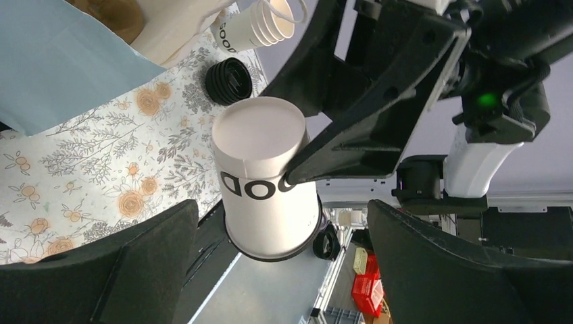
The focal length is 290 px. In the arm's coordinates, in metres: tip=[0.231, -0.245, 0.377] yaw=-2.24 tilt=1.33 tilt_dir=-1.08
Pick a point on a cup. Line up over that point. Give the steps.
Cup: at (273, 209)
Going straight down, the gripper lands at: (20, 217)
Error right in the image ≈ 0.037 m
Error up in the image ≈ 0.000 m
Image right, in the arm's axes = (cos(yaw), sin(yaw)) = (cos(-2.24), sin(-2.24)) = (-0.620, -0.784)
Image up, in the arm's axes = (-sin(yaw), cos(yaw)) = (0.784, -0.620)
Move = error right × image right + error up × image up = 0.037 × (-0.620, -0.784) + 0.000 × (0.784, -0.620) = (-0.023, -0.029) m
Target = tip + move = (0.231, -0.245) + (-0.023, -0.029) = (0.208, -0.274) m
Distance to move = √((-0.023)² + (-0.029)²) = 0.037 m
Lined up before the move (within 0.02 m)? 0.037 ≥ 0.02, so no
